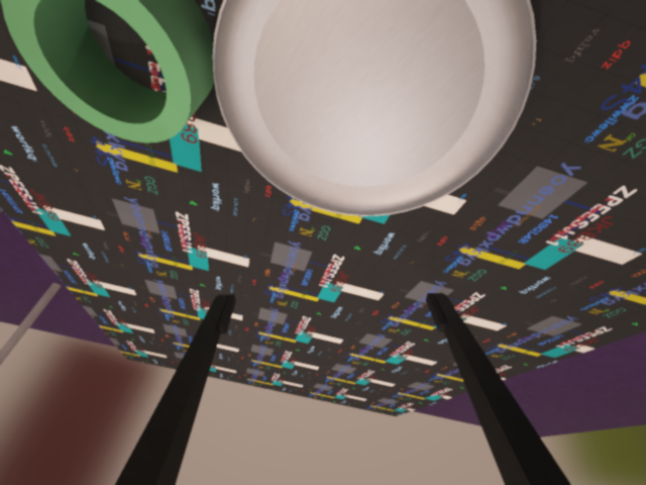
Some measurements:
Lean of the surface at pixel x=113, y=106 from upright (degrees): 0 degrees
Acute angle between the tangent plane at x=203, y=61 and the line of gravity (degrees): 0 degrees
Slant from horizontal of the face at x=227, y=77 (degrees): 34 degrees
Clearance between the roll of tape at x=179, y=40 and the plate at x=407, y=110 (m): 0.005m
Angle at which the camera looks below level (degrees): 38 degrees
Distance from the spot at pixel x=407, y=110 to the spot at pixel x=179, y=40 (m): 0.157m
